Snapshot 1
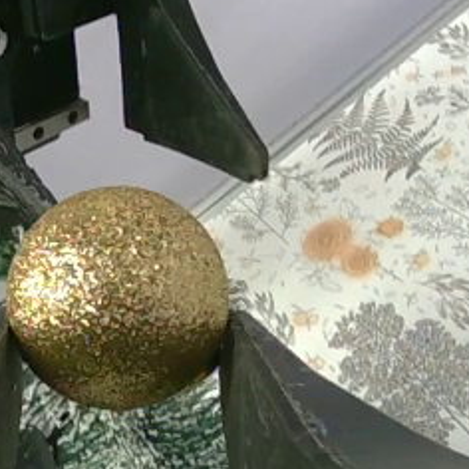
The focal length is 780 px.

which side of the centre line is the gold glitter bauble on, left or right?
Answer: Left
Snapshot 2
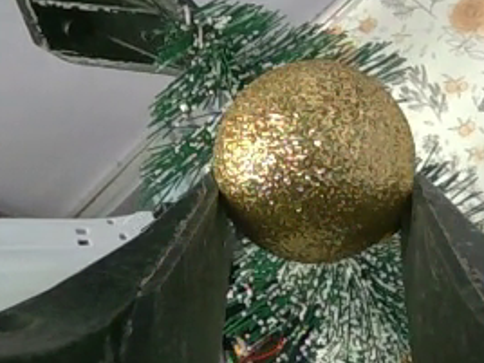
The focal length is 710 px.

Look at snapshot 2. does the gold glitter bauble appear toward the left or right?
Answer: Right
